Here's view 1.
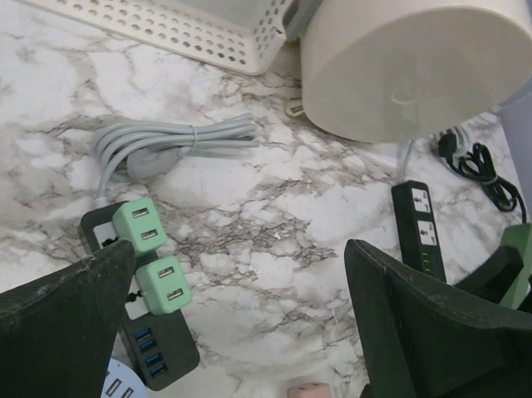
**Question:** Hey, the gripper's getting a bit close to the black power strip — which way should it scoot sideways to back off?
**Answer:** left

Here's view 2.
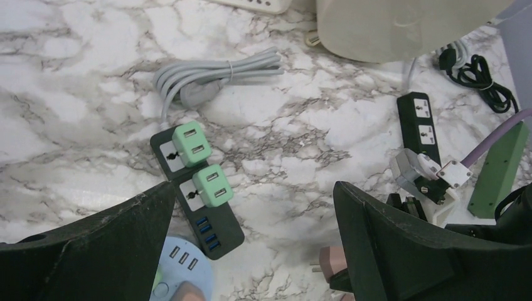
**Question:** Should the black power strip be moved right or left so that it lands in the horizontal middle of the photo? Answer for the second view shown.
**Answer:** left

